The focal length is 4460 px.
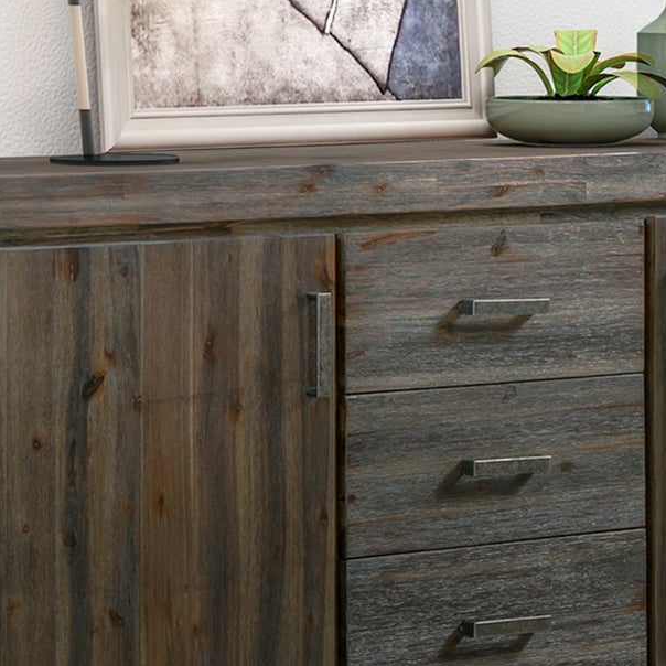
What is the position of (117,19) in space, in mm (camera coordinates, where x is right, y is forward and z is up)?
(-308, 6403, 449)

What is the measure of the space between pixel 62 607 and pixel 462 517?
74 cm

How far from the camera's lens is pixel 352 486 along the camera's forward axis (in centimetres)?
595

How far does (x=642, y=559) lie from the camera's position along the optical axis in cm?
639

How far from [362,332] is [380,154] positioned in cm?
36

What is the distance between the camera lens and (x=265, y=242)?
228 inches

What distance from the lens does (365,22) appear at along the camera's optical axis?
6824 mm

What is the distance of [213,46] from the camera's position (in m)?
6.54

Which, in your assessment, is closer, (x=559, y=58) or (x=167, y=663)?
(x=167, y=663)

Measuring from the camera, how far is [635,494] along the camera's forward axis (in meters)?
6.37

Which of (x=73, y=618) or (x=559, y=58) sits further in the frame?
(x=559, y=58)

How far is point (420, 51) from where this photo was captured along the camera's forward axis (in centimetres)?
692

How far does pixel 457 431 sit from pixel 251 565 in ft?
1.33

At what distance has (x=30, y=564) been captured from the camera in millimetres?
5540

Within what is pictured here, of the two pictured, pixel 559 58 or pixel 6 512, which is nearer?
pixel 6 512

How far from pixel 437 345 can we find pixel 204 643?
56cm

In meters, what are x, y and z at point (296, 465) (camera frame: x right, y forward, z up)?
(-0.05, 5.88, -0.18)

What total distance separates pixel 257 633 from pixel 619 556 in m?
0.72

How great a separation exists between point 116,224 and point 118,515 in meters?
0.37

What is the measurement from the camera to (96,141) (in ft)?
21.0

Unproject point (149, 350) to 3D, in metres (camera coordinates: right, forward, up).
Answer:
(-0.23, 5.66, -0.02)
